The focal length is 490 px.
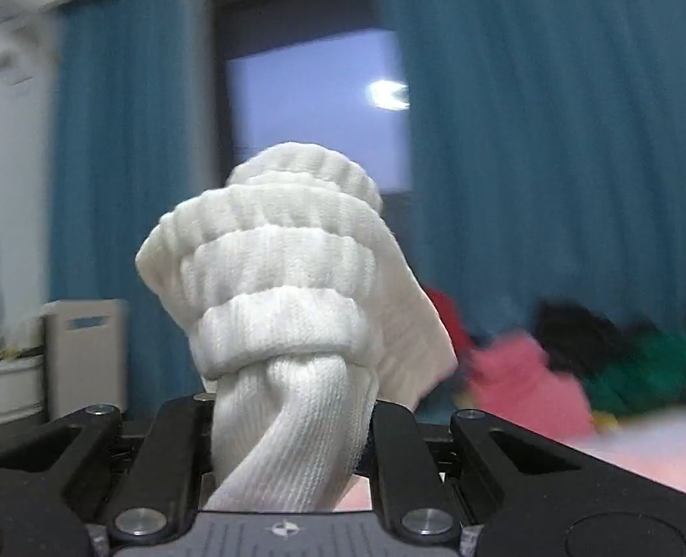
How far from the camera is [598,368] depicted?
120.4 cm

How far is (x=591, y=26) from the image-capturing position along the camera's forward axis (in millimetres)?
1555

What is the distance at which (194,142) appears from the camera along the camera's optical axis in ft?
6.591

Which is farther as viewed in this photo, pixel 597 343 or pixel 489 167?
pixel 489 167

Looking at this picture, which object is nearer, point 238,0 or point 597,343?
point 597,343

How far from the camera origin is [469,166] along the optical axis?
1.657 meters

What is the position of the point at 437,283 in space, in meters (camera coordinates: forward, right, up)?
(1.671, 0.323, -0.018)

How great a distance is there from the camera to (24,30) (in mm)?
1936

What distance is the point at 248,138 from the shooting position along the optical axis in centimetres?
212.9

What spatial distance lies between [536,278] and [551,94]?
0.669m

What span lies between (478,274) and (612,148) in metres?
0.693

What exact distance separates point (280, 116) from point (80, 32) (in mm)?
1254

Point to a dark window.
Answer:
(315, 66)

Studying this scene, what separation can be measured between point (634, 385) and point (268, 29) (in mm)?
2083

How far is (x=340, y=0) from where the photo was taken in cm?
201.7

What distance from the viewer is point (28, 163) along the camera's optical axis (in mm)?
2020

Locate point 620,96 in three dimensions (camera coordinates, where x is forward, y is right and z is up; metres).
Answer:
(1.545, 1.060, 0.653)

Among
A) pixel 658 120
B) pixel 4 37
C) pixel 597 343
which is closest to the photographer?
pixel 597 343
